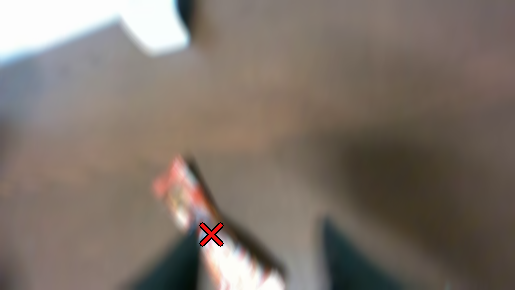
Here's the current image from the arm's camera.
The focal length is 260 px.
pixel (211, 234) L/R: Left.
